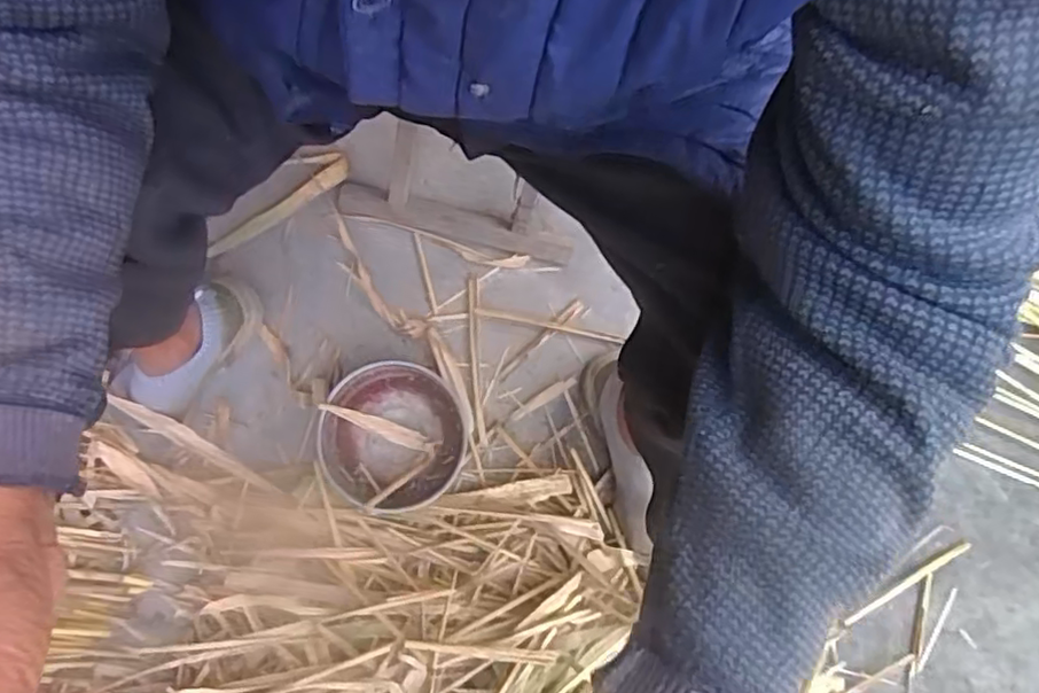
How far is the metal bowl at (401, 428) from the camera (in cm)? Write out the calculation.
Edge pixels: (391, 360), (391, 513)
Real size ≈ 17.4 cm
Apparent size = 513 - 360 = 153 px
Focal length ≈ 710 px
Depth = focal length × real size / apparent size = 710 × 17.4 / 153 = 80.7 cm
